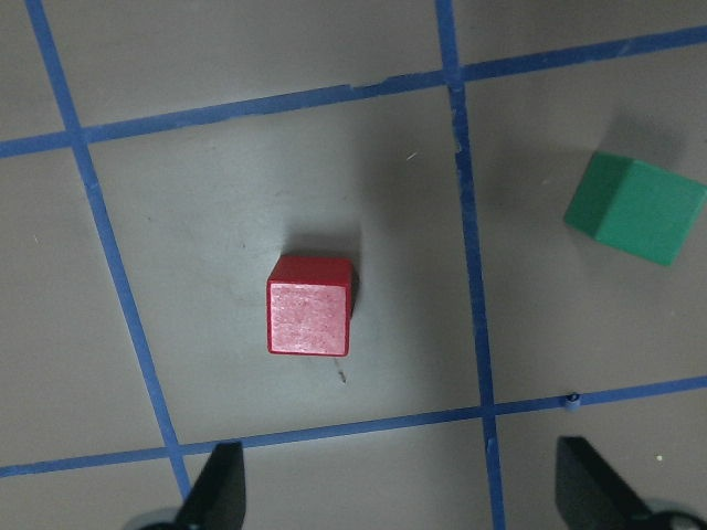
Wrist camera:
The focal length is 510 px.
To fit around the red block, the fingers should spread 5 centimeters.
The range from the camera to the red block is 30 centimeters.
